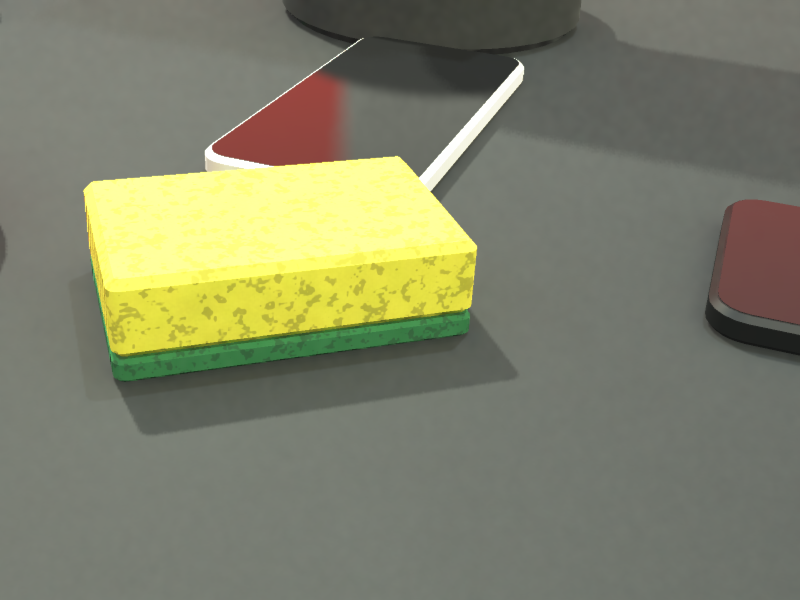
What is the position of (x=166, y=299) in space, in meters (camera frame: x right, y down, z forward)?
(-0.050, 0.000, 0.231)

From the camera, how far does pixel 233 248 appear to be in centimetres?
24.2

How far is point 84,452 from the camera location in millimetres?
217

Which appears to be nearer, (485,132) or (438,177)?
(438,177)

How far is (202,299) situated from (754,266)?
0.483ft

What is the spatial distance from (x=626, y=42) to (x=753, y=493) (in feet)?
1.041

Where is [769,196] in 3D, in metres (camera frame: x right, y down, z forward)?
(0.119, -0.033, 0.348)

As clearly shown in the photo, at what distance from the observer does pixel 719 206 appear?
339mm

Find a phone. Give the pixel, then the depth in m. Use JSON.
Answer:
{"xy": [377, 110], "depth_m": 0.374}

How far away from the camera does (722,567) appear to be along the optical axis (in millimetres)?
199

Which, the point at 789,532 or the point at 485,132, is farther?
the point at 485,132

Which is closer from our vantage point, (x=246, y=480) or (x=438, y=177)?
(x=246, y=480)

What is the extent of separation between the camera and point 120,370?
0.237 meters

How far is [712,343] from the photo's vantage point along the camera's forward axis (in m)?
0.267

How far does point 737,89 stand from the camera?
442 mm

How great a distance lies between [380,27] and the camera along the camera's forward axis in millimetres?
454

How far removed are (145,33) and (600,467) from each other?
321 millimetres

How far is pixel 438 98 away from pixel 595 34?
0.478ft
